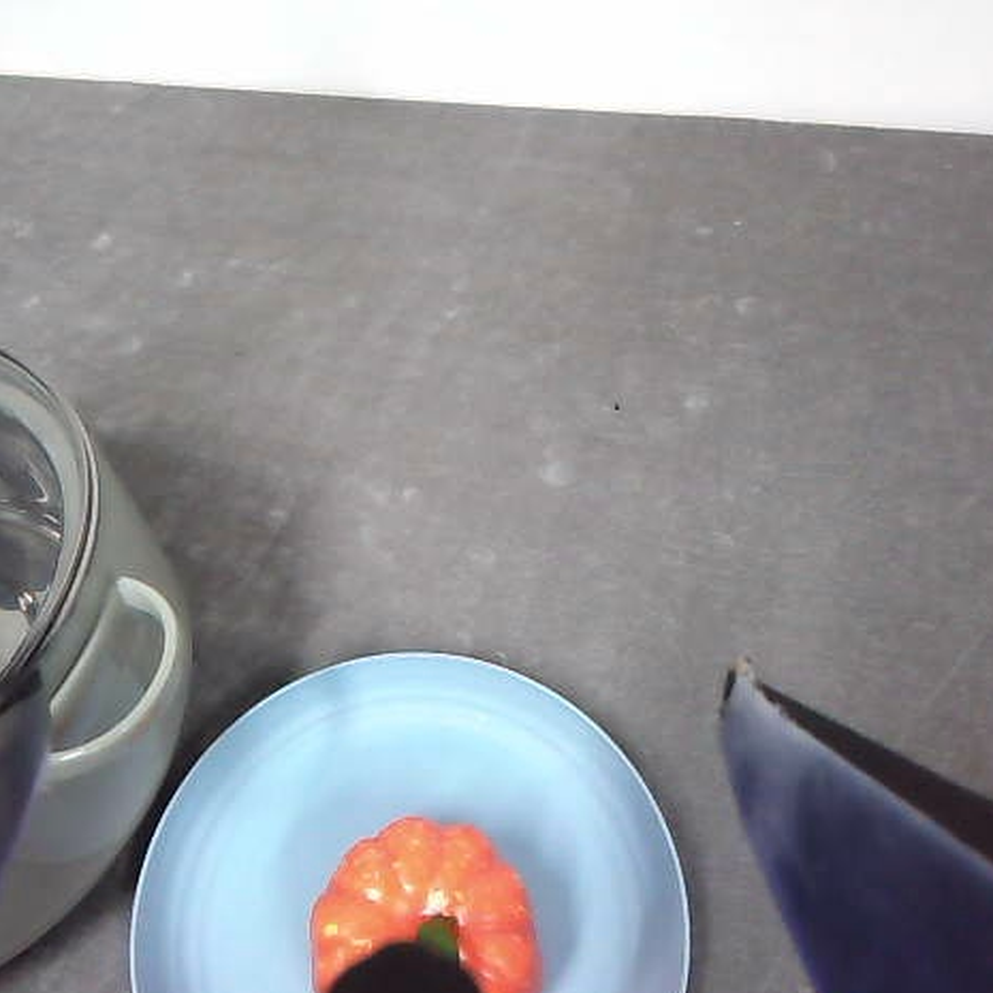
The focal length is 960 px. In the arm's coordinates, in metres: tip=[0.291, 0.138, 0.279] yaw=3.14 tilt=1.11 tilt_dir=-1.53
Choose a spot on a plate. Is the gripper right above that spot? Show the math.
Plate: pixel (332, 812)
Going straight down, the gripper lands at: (422, 950)
Error right in the image ≈ -0.041 m
Error up in the image ≈ 0.103 m
Image right, in the arm's axes = (cos(yaw), sin(yaw)) = (cos(3.14), sin(3.14)) = (-1.000, 0.002)
Image up, in the arm's axes = (-sin(yaw), cos(yaw)) = (-0.002, -1.000)
Move = error right × image right + error up × image up = -0.041 × (-1.000, 0.002) + 0.103 × (-0.002, -1.000) = (0.041, -0.103) m
Goal = tip + move = (0.291, 0.138) + (0.041, -0.103) = (0.332, 0.035) m
Distance to move = √(0.041² + (-0.103)²) = 0.111 m
Lined up (within 0.02 m)? 0.111 ≥ 0.02, so no
